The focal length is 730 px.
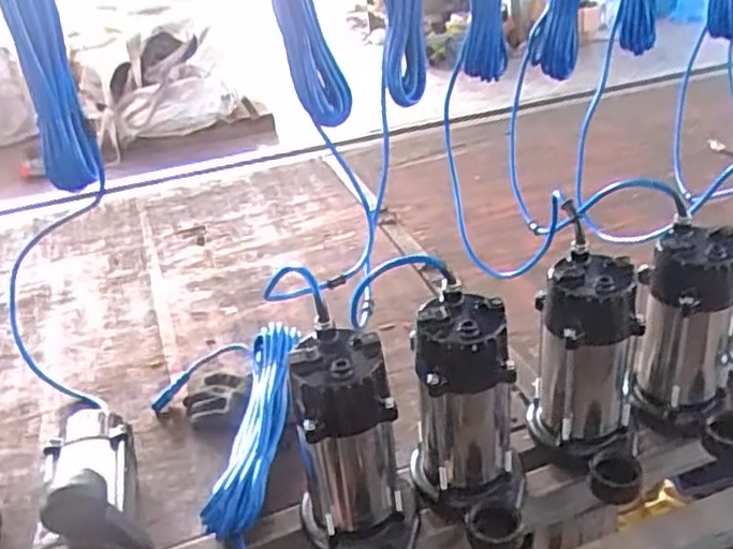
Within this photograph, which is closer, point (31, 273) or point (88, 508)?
point (88, 508)

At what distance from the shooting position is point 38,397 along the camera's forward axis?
3.277ft

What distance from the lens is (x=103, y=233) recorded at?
4.522 feet

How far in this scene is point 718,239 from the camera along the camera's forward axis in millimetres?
754

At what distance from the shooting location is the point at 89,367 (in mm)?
1063

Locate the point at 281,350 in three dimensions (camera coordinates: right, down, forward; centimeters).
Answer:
(-11.4, 10.2, 98.1)

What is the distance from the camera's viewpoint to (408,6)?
0.84 m

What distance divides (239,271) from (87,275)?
0.27 m

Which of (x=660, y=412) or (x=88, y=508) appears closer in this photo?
(x=88, y=508)

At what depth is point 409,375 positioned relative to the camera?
37.99 inches

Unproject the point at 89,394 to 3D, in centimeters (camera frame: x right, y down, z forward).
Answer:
(-37.7, 16.3, 100.3)

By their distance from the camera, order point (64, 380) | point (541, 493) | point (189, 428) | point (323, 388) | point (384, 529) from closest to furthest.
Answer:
1. point (323, 388)
2. point (384, 529)
3. point (541, 493)
4. point (189, 428)
5. point (64, 380)

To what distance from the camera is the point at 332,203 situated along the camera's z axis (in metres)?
1.41

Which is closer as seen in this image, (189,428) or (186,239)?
(189,428)

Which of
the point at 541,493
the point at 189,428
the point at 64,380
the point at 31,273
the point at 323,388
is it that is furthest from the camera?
the point at 31,273

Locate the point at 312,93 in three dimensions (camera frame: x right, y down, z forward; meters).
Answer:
(-0.065, -0.218, 0.880)

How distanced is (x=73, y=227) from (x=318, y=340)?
915 mm

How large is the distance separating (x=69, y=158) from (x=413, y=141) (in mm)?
898

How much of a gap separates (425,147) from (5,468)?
3.288 ft

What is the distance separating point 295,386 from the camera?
635mm

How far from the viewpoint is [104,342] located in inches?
43.66

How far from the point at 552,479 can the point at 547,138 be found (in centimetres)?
82.4

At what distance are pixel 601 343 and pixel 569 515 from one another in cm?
20.4
